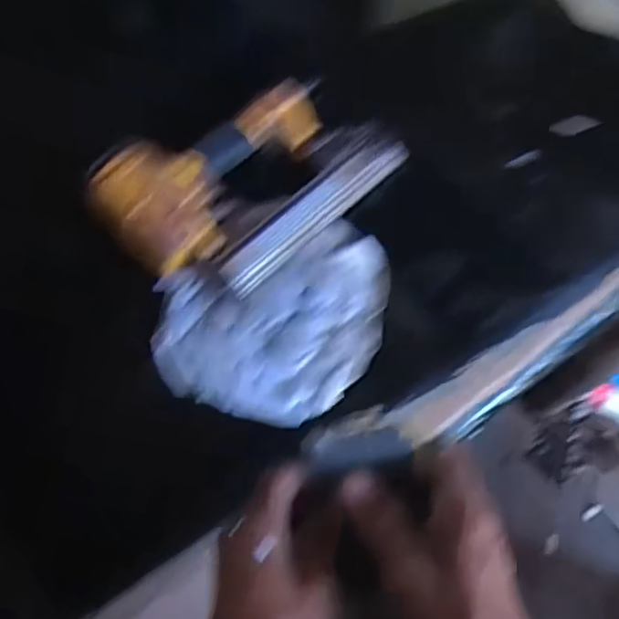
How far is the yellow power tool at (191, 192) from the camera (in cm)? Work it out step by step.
Edges: (122, 243), (318, 79)
Real size across the view ≈ 21.8 cm
Size in pixels = √((318 − 122)² + (243 − 79)²) = 256 px
Focal length ≈ 630 px
Distance = focal length × real size ÷ size in pixels = 630 × 21.8 ÷ 256 = 53.6 cm
